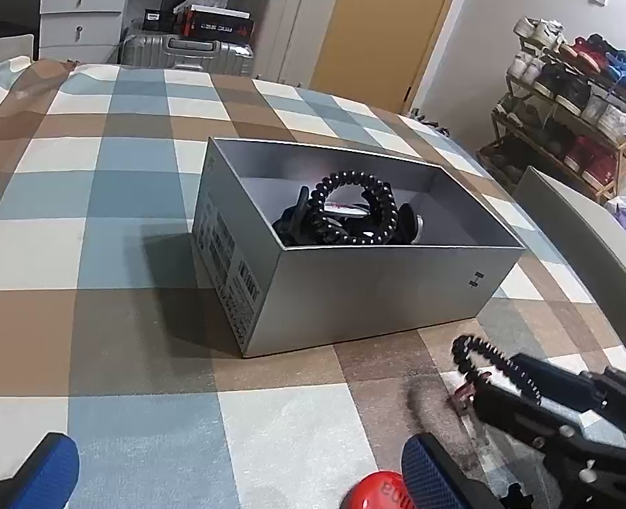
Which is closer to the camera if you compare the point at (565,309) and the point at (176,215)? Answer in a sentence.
Of the two, the point at (565,309) and the point at (176,215), the one nearest the camera is the point at (176,215).
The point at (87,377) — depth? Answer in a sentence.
Looking through the camera, the point at (87,377) is about 14.4 centimetres away.
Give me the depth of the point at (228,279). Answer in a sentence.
From where the picture was taken, the point at (228,279) is about 19.0 centimetres away.
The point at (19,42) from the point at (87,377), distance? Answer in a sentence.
The distance of the point at (19,42) from the point at (87,377) is about 53.4 centimetres.
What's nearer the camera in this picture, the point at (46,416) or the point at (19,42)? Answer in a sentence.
Of the two, the point at (46,416) and the point at (19,42), the one nearest the camera is the point at (46,416).
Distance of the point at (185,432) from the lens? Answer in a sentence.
Measured from the camera, the point at (185,432) is 14.2 centimetres away.
